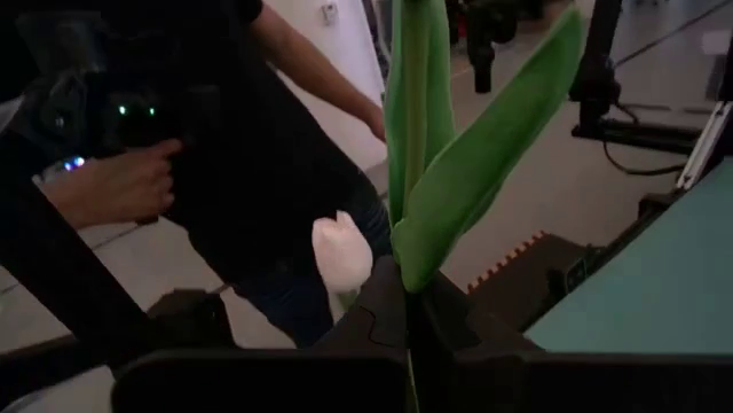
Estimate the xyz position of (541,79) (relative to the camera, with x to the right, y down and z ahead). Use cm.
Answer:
(3.1, -2.3, 6.7)

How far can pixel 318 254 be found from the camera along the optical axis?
0.21 meters

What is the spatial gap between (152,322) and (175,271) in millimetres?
2407

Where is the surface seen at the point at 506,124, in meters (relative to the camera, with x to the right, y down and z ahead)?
(0.026, -0.016, 0.071)

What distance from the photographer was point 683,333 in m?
0.42

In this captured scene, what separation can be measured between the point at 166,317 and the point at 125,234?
3.56 m

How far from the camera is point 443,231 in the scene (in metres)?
0.08

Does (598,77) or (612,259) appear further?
(598,77)

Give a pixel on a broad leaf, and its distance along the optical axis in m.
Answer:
[481, 149], 0.074 m

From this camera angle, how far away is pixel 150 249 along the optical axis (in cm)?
298.6

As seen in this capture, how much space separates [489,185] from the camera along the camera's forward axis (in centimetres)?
7.6

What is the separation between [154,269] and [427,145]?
10.131 feet

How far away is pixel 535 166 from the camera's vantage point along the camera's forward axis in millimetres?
2396

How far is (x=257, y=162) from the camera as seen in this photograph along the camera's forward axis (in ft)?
1.83

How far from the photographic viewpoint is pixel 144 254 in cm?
293.7

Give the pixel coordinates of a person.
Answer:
[229, 172]

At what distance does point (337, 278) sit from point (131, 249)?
352.1cm

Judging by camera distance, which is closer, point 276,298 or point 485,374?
point 485,374

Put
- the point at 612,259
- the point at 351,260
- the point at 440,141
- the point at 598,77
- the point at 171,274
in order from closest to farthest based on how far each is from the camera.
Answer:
the point at 440,141 → the point at 351,260 → the point at 612,259 → the point at 598,77 → the point at 171,274
